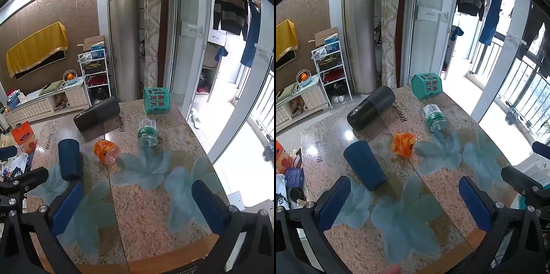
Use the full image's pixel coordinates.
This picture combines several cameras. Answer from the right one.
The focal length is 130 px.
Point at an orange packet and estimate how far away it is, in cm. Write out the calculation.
Location: (404, 144)
Endpoints: (401, 156), (406, 132)
Size in pixels = √((406 - 401)² + (156 - 132)²) = 25 px
Real size ≈ 6.2 cm
Depth = focal length × real size / size in pixels = 130 × 6.2 / 25 = 32.2 cm
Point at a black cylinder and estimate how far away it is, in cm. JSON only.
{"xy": [371, 110], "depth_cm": 38.2}
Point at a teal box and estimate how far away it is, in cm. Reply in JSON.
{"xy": [426, 85], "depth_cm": 43.6}
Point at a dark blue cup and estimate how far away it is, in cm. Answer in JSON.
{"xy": [364, 165], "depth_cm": 28.2}
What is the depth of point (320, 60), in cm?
95.0
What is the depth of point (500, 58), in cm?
43.9
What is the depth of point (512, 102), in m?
1.65
